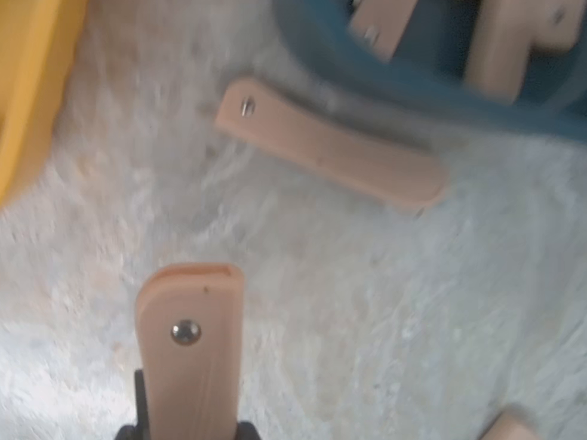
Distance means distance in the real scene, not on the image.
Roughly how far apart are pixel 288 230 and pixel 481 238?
89mm

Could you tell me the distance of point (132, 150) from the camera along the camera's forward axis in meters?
0.165

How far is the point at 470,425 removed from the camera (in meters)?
0.228

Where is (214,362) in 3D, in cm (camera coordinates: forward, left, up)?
(8.1, 1.7, -2.7)

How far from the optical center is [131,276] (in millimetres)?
173

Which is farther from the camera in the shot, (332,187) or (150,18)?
(332,187)

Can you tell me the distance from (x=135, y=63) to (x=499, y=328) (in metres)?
0.204

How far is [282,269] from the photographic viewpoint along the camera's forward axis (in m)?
0.192

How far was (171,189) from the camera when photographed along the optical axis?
0.172 meters

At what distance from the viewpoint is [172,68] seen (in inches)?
6.51

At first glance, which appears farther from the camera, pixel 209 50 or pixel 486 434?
pixel 486 434

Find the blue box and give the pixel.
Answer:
[558, 129]

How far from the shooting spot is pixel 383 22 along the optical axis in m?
0.172

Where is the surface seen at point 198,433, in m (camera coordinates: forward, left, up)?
(0.084, 0.020, -0.042)

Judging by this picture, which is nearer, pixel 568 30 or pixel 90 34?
pixel 90 34

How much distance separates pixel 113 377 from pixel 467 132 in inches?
7.59

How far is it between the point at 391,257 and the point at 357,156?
4.8 centimetres

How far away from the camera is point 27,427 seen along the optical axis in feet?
0.554
